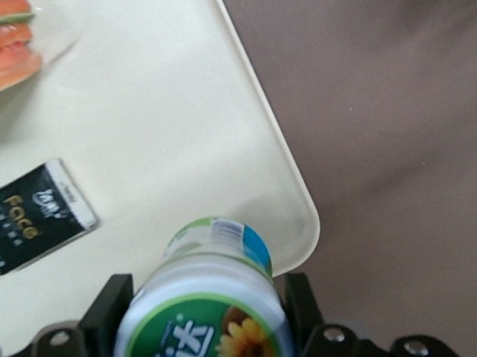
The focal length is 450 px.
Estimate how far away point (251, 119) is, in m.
0.31
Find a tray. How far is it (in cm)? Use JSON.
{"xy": [157, 119], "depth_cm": 31.3}
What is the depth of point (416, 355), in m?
0.10
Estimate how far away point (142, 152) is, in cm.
31.7
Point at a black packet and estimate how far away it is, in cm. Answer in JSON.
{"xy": [33, 214], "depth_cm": 29.6}
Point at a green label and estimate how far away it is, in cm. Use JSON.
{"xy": [203, 355], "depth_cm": 12.9}
